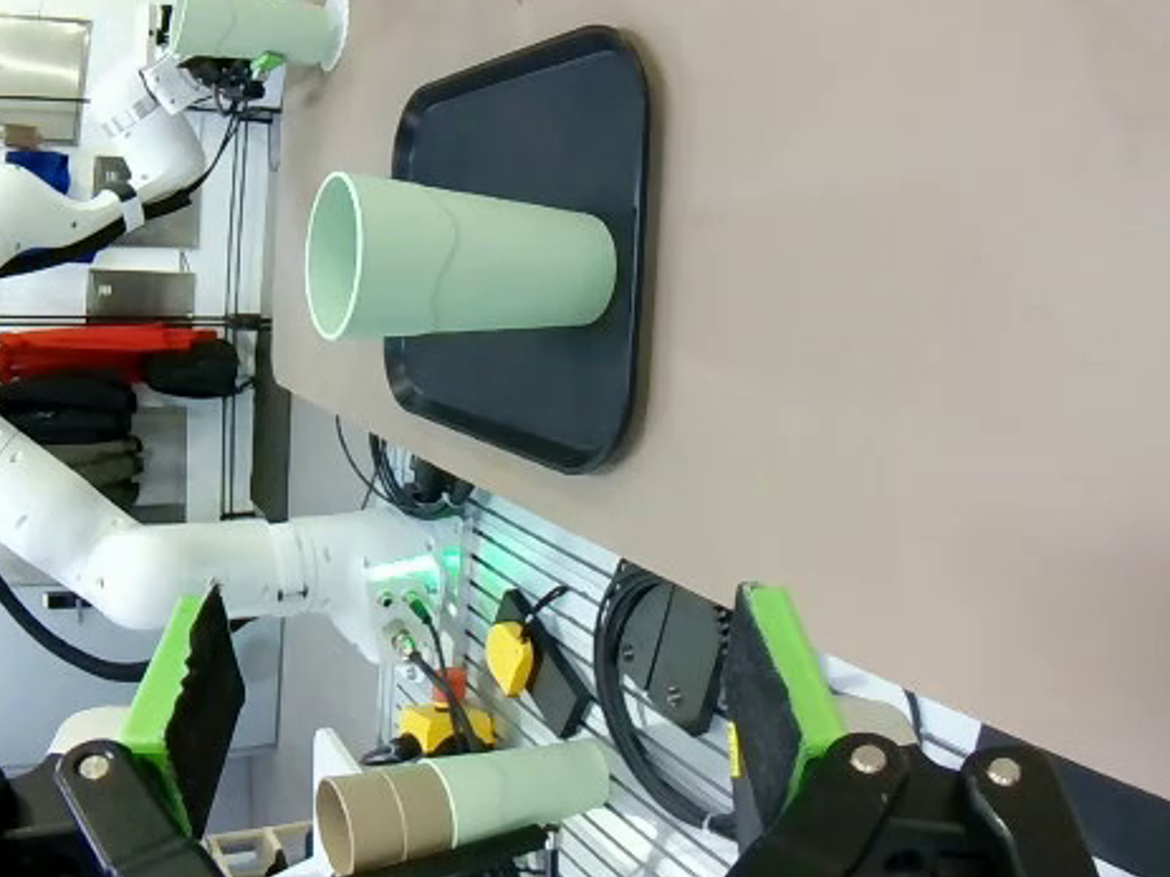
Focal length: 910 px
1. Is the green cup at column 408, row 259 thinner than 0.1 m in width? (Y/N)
Y.
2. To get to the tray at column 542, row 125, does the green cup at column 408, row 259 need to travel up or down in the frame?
Up.
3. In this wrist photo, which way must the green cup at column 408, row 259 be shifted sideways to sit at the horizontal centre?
Right.
